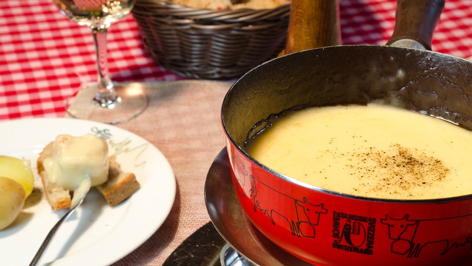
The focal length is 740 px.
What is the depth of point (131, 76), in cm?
67.5
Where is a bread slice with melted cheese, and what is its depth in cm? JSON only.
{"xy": [107, 189], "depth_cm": 48.0}
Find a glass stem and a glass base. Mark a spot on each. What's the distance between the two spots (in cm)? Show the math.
Glass stem: at (103, 72), depth ≈ 62.5 cm
Glass base: at (112, 111), depth ≈ 61.4 cm
Gap in the image plane ≈ 3.4 cm
Depth gap = 62.5 - 61.4 = 1.1 cm
Straight-line distance = √(gap in the image plane² + depth gap²) = √(3.4² + 1.1²) = 3.6 cm
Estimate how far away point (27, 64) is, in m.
0.686
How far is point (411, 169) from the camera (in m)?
0.379
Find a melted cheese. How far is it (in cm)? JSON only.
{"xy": [78, 163], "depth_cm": 47.4}
